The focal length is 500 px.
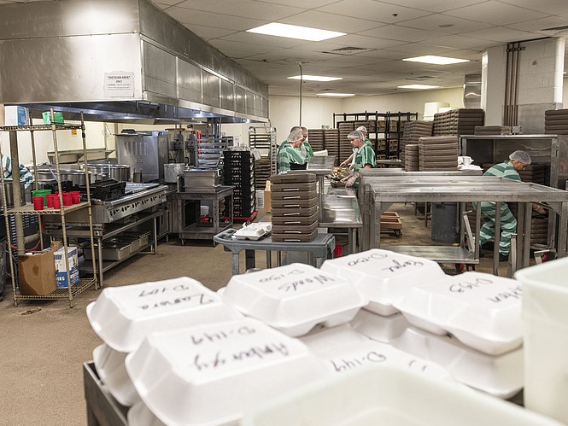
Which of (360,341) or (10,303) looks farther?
(10,303)

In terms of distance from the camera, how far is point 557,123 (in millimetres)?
6278

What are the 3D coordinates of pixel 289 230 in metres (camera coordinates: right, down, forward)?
(0.04, 0.11, 3.26)

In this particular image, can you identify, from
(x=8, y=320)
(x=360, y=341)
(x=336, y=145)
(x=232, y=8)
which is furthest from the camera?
(x=336, y=145)

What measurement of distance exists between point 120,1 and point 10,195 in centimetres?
265

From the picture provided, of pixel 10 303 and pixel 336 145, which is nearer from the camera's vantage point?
pixel 10 303

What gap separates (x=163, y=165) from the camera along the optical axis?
7502mm

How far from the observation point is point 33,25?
15.1ft

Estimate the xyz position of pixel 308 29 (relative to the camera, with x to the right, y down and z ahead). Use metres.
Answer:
(0.31, -2.27, 6.12)

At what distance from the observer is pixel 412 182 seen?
416 cm

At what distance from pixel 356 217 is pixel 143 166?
15.0 feet

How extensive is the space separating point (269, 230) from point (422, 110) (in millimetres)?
12403

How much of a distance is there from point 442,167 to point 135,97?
3.63 meters

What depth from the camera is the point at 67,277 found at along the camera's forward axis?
4.62 meters

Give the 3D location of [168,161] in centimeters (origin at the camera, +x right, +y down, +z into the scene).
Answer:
(-179, -80, 773)

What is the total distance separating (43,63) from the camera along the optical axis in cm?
467

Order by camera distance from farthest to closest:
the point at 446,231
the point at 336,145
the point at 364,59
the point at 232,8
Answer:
1. the point at 336,145
2. the point at 364,59
3. the point at 446,231
4. the point at 232,8

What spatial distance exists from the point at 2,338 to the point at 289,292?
141 inches

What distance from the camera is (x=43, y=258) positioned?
14.7 ft

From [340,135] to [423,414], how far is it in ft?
38.6

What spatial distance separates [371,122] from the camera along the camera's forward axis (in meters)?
12.0

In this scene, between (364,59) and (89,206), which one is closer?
(89,206)

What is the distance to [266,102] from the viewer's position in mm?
11407
